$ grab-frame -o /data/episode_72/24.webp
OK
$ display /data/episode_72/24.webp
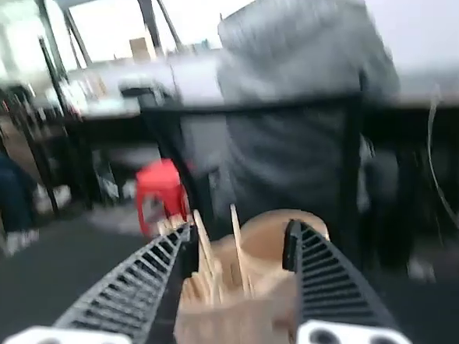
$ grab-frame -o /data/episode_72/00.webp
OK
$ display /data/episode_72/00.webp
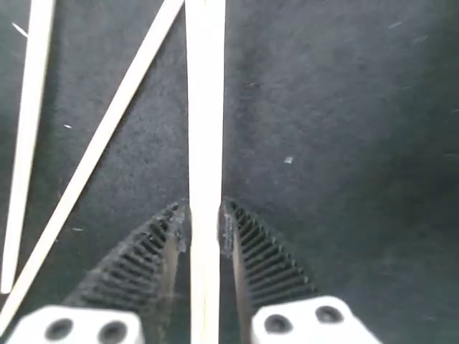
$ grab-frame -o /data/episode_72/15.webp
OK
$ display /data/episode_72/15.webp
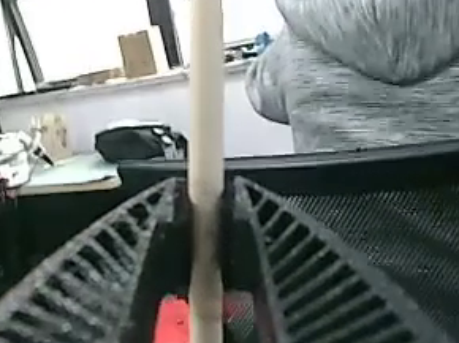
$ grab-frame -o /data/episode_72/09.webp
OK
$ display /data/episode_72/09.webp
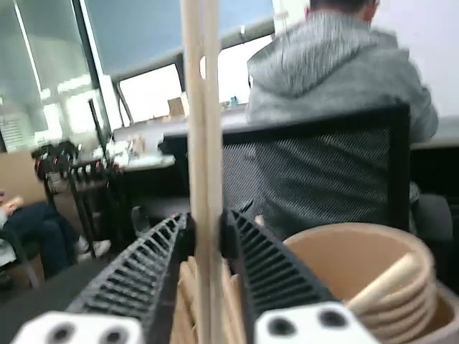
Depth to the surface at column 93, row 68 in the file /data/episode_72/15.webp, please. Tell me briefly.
It's about 2.87 m away.
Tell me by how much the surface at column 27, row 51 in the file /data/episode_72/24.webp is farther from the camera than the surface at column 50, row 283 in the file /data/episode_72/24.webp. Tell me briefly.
2.04 m farther.
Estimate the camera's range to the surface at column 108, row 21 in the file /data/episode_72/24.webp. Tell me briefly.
Estimated at 2.42 m.
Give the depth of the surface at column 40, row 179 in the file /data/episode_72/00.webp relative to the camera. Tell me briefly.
Maybe 0.16 m.
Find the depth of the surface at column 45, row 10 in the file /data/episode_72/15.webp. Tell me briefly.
It's roughly 2.98 m from the lens.
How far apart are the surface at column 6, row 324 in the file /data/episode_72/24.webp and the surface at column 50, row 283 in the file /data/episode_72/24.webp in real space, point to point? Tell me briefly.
About 0.08 m.
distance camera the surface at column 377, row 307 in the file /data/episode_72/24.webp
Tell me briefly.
Roughly 0.09 m from the viewpoint.
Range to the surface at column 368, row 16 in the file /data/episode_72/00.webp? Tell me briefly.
0.15 m.
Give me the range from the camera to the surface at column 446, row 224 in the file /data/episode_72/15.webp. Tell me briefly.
Close to 0.64 m.
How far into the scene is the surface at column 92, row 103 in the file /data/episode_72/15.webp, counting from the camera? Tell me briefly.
The depth is 2.78 m.
